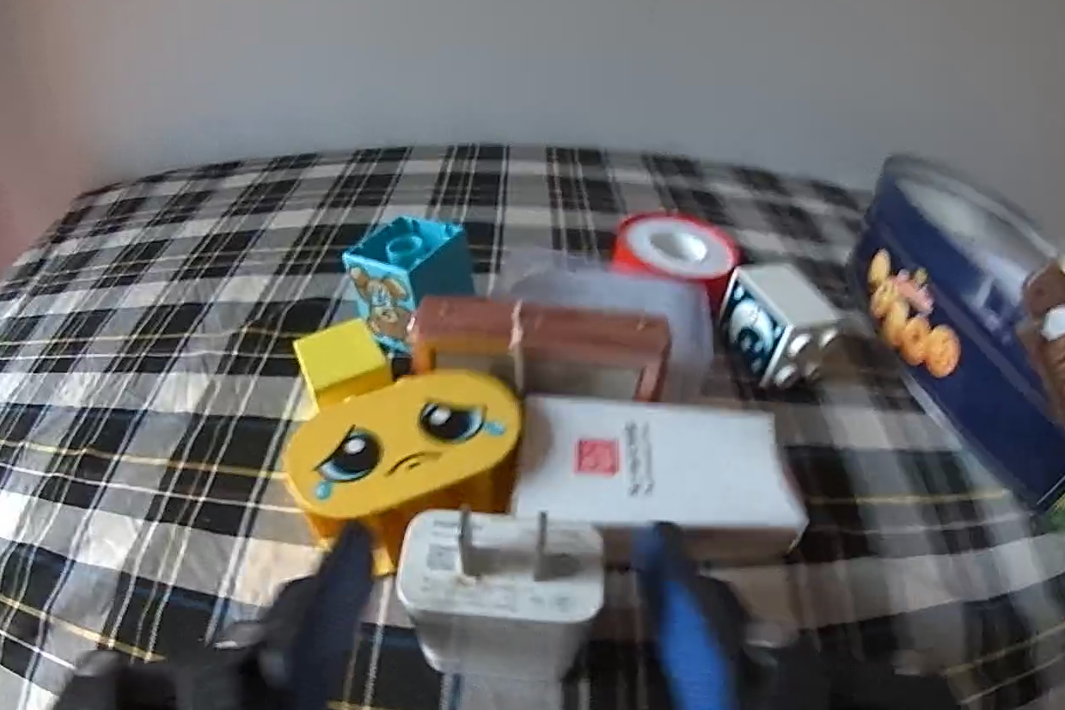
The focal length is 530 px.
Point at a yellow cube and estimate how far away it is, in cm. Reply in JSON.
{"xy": [341, 362], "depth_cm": 15.4}
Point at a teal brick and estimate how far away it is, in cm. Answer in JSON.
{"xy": [410, 267], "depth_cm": 16.1}
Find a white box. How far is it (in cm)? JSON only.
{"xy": [651, 474], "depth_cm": 13.1}
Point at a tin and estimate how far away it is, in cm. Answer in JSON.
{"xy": [951, 345], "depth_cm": 16.2}
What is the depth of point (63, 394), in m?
0.182
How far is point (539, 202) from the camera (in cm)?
28.8
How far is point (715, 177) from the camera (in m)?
0.332
